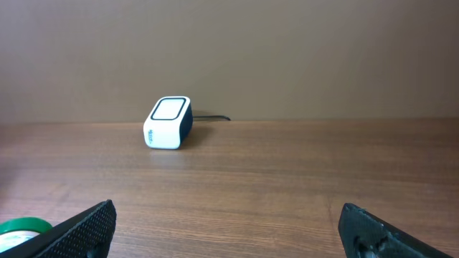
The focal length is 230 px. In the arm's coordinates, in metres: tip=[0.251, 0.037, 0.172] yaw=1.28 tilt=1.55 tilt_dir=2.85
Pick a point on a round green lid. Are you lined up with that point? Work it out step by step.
Round green lid: pixel (29, 223)
Where the gripper would land if lowered vertically: below the image
Offset right in the image ≈ -0.242 m
Offset up in the image ≈ 0.122 m
Image right, in the arm's axes = (cos(yaw), sin(yaw)) = (cos(1.28), sin(1.28)) = (0.287, 0.958)
Image up, in the arm's axes = (-sin(yaw), cos(yaw)) = (-0.958, 0.287)
Move = offset right × image right + offset up × image up = -0.242 × (0.287, 0.958) + 0.122 × (-0.958, 0.287) = (-0.186, -0.197) m
New position = tip + move = (0.251, 0.037) + (-0.186, -0.197) = (0.065, -0.160) m
Distance to move = √((-0.186)² + (-0.197)²) = 0.271 m
Lined up (within 0.02 m)? 0.271 ≥ 0.02, so no
